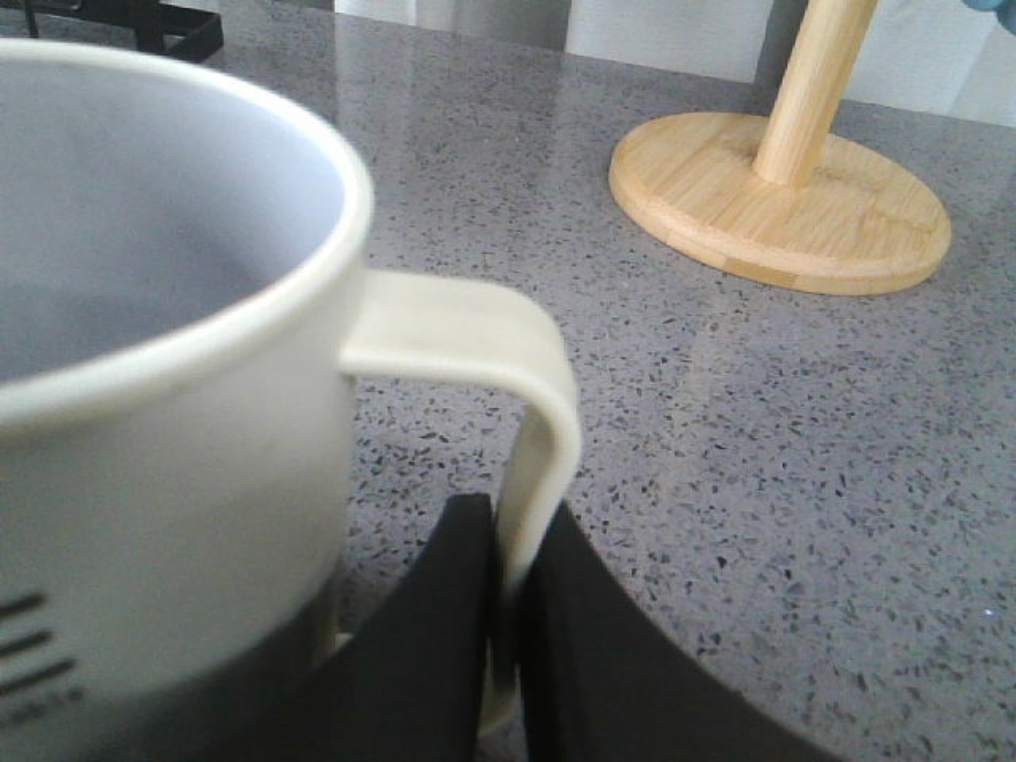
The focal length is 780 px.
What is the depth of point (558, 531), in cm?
10.0
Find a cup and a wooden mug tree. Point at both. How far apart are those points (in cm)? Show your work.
Cup: pixel (138, 300), depth ≈ 10.9 cm
Wooden mug tree: pixel (778, 202), depth ≈ 28.7 cm
Gap across the image ≈ 15.8 cm
Depth gap = 28.7 − 10.9 = 17.8 cm
Distance = √(gap across the image² + depth gap²) = √(15.8² + 17.8²) = 23.8 cm
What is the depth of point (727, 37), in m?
0.431
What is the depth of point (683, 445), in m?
0.195
